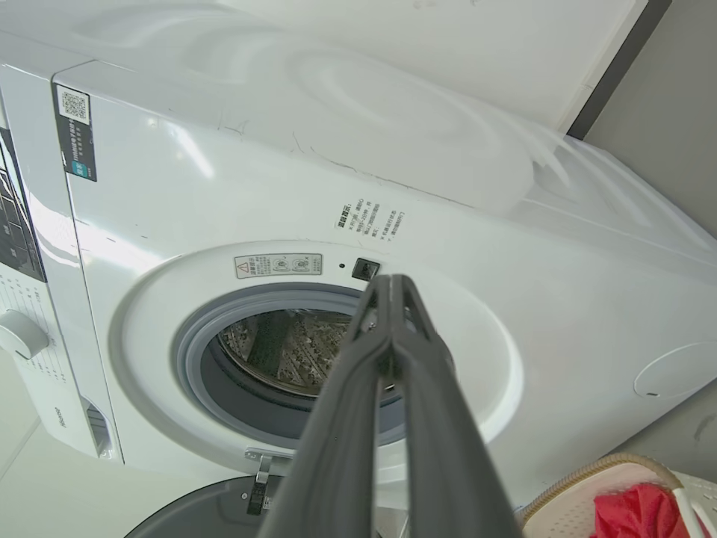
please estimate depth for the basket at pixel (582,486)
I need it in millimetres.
443mm.
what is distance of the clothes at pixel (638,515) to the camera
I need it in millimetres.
390mm.
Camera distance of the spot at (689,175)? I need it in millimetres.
533mm.
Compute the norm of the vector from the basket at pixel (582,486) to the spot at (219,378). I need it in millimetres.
500mm.
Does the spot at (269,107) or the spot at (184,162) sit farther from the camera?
The spot at (269,107).
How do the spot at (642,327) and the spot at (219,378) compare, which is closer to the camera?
The spot at (642,327).
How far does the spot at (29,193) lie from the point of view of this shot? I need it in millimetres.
299mm.
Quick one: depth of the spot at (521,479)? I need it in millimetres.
583mm.
